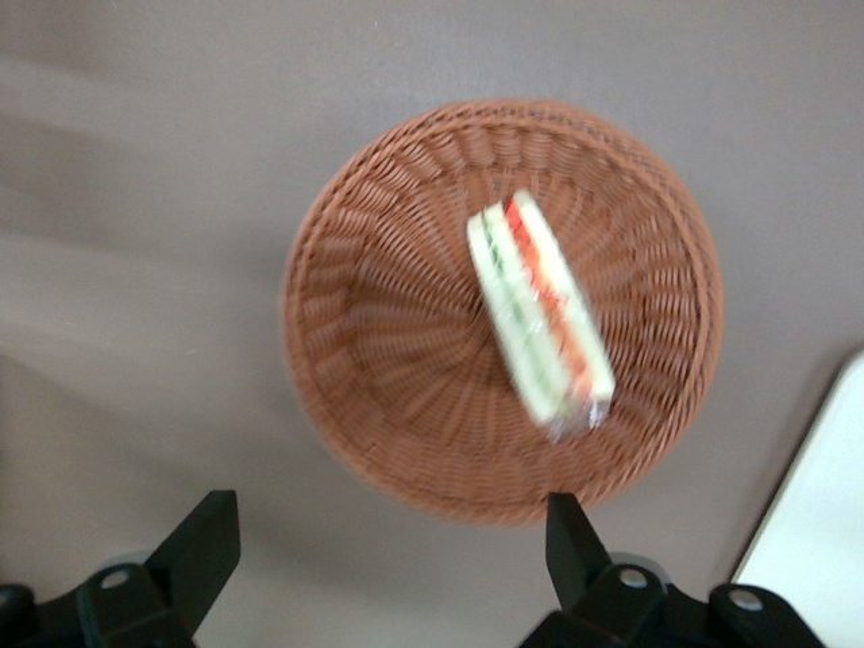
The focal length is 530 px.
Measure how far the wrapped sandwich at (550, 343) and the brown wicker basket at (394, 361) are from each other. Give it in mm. The distance is about 148 mm.
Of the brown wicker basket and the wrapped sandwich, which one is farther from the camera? The brown wicker basket is deeper.
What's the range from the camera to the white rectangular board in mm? It's about 436 mm away.
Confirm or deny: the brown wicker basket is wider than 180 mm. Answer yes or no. Yes.
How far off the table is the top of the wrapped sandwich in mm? It reaches 131 mm.
